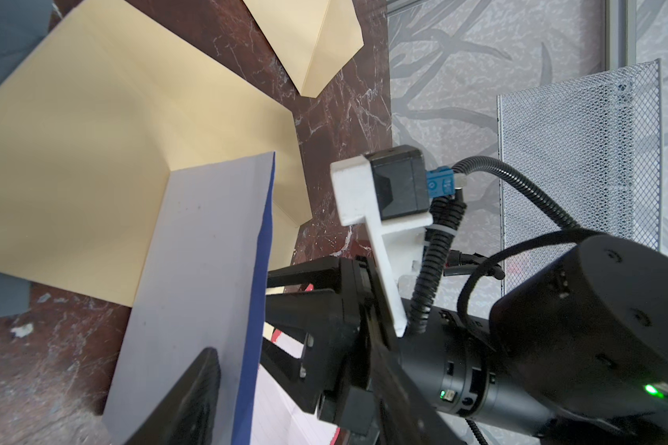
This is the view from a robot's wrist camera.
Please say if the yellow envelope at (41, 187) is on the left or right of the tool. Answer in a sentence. It's left for the yellow envelope at (41, 187).
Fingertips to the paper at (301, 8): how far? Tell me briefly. My estimate: 32.2 cm.
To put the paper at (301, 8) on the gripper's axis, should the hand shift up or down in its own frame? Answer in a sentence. It's up.
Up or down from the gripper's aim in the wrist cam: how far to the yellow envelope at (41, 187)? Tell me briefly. Roughly 4.4 cm up.
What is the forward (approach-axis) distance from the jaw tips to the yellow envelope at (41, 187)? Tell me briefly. About 4.4 cm, forward only.
